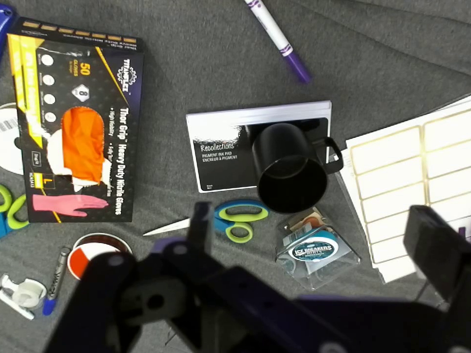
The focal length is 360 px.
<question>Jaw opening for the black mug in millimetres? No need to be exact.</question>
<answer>Around 102 millimeters.</answer>
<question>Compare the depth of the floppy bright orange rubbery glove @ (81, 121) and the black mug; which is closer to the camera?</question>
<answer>The floppy bright orange rubbery glove.</answer>
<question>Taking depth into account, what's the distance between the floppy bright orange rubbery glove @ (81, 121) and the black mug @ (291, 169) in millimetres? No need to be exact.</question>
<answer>Around 265 millimeters.</answer>
